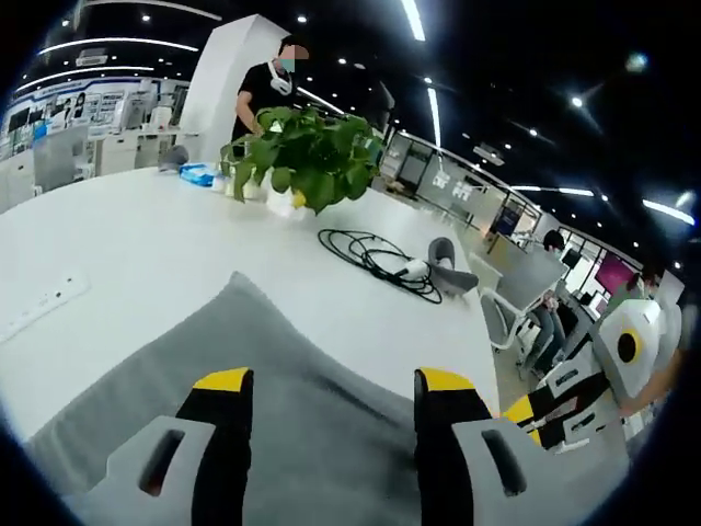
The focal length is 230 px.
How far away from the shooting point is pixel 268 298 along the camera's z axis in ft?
0.97

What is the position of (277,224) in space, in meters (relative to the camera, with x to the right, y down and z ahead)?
(-0.148, -0.092, 0.497)

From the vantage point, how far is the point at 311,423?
0.17m

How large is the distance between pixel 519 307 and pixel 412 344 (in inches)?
42.28

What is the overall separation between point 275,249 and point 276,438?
0.32 meters

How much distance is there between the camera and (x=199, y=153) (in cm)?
208.9

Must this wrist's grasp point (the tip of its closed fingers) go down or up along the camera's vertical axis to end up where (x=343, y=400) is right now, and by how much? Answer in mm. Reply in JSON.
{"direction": "down", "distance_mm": 88}

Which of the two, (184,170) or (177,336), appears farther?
(184,170)

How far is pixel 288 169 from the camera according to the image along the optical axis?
0.45 m

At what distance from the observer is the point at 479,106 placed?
2927 millimetres

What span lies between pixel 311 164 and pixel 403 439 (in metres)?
0.49

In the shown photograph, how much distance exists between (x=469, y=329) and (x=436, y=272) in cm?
15.6

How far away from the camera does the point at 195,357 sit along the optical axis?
0.18m

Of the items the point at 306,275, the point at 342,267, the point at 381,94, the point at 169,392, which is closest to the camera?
the point at 169,392

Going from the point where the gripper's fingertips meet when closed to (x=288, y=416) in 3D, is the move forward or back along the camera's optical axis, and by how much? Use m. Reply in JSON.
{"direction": "forward", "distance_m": 0.049}

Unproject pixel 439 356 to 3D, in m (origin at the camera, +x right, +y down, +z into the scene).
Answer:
(0.148, 0.141, 0.316)

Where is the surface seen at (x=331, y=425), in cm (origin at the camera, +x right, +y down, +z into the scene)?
(-1.2, 15.0, 17.9)

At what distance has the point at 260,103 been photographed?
1.05 meters

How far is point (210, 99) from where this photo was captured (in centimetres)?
184.5

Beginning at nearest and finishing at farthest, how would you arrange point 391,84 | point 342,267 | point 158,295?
point 158,295
point 342,267
point 391,84

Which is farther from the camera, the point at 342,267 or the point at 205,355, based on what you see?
the point at 342,267

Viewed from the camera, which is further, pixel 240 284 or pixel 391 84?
pixel 391 84

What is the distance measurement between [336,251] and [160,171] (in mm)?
653

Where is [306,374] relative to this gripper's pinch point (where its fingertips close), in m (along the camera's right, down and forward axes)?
(-0.037, 0.063, 0.097)

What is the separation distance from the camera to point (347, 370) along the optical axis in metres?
0.24

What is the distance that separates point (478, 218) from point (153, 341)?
6.06m

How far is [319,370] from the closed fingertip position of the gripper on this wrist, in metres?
0.13
